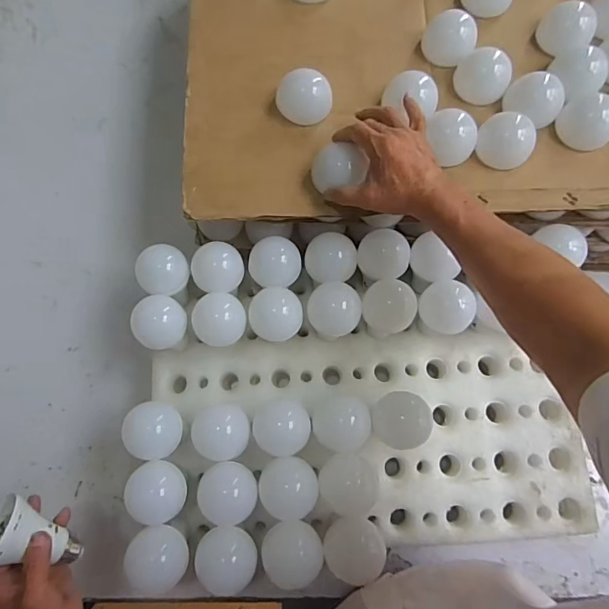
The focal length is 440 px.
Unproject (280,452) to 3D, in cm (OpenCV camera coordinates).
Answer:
(-2.8, 16.8, 49.6)

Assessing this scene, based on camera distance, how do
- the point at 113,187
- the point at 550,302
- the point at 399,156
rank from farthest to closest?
the point at 113,187
the point at 399,156
the point at 550,302

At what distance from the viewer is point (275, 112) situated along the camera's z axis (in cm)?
56.1

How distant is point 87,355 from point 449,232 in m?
0.536

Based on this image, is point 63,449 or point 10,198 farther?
point 10,198

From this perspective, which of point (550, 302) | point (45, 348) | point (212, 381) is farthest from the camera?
point (45, 348)

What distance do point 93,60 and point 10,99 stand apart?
16.1 centimetres

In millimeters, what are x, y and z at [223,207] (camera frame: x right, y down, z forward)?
(-98, -116, 535)

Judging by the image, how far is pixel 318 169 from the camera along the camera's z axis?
20.83 inches

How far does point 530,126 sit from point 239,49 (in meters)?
0.367

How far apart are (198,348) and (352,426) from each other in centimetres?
22.9

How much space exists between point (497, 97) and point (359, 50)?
0.183 metres

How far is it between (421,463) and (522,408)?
0.502 feet

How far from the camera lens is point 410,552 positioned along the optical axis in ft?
2.027

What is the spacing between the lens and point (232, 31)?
58.4 centimetres

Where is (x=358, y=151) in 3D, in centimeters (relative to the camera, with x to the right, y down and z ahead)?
(5.9, -17.1, 50.9)

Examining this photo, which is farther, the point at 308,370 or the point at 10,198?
the point at 10,198

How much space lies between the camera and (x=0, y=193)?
0.710m

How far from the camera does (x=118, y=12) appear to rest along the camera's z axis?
0.836m

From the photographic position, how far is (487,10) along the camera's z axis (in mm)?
606

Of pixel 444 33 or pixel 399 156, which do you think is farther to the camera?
pixel 444 33

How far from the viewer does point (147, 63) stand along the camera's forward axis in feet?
2.669

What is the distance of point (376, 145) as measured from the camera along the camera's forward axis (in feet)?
1.548
